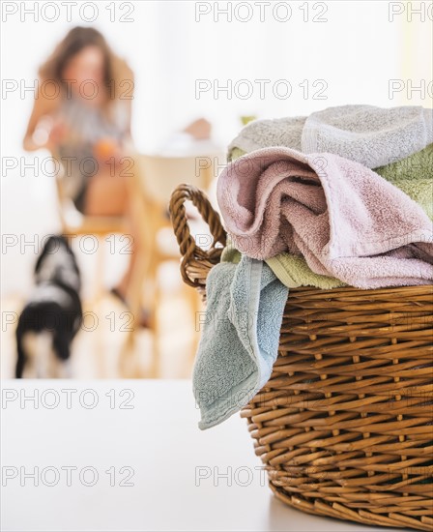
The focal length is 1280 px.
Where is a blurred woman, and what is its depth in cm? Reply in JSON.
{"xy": [89, 128], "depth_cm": 461.9}
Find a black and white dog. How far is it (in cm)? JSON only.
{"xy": [50, 313], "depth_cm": 452.1}
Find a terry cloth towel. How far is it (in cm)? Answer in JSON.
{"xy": [237, 338], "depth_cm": 170.8}
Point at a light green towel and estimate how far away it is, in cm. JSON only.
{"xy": [288, 270], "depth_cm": 167.9}
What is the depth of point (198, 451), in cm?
190.3
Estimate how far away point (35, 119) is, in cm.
461.3
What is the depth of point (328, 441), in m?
1.695
